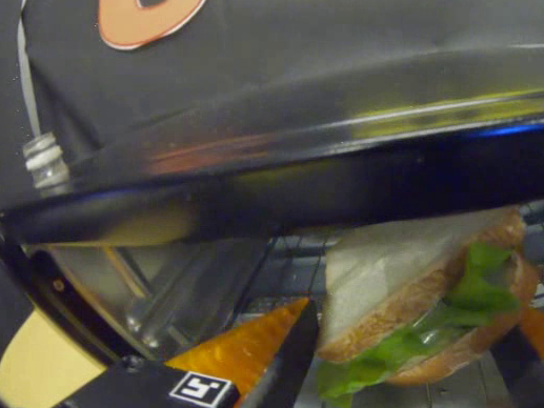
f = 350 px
The actual distance between point (517, 387) and point (162, 54) is close to 23.2 inches.
In camera coordinates, point (282, 367) has a depth of 4.2 inches.
Weighing point (373, 319) against point (172, 7) for camera distance, the nearer is point (373, 319).
The camera sees point (243, 389) at a depth of 3.6 inches.
Checking point (162, 54) against point (397, 339), the one with less depth is point (397, 339).
Along the camera's viewing axis, point (517, 387) is 3.1 inches out.
